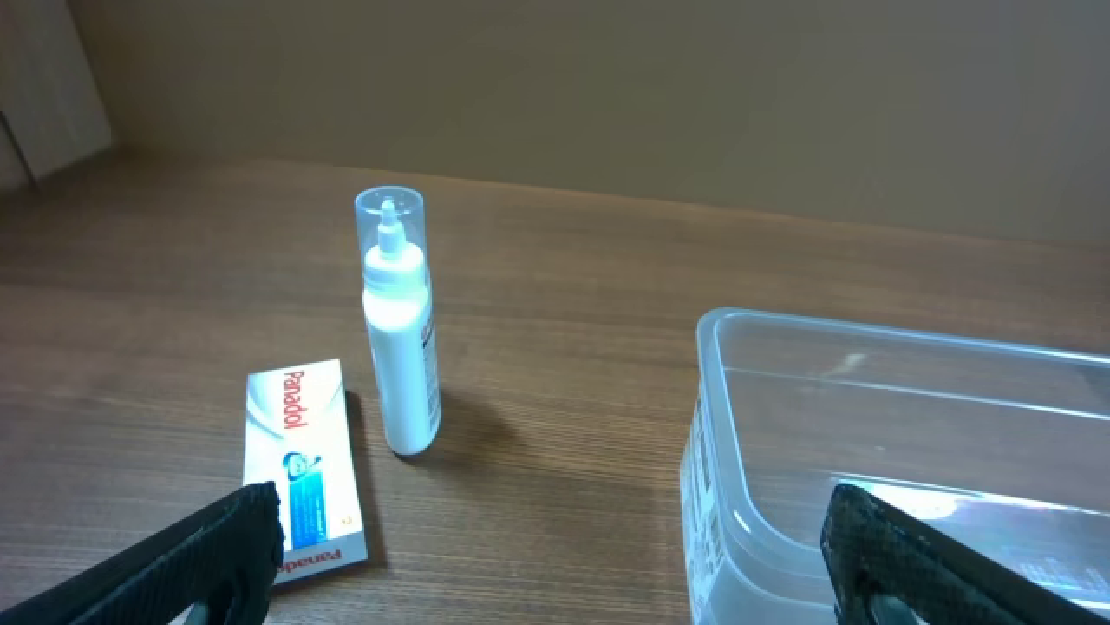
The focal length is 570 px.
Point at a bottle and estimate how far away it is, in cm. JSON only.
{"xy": [387, 205], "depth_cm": 24.1}
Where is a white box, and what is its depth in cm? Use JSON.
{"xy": [299, 440], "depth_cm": 27.8}
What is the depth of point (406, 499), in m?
0.28
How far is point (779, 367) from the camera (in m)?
0.28
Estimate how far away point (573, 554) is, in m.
0.27
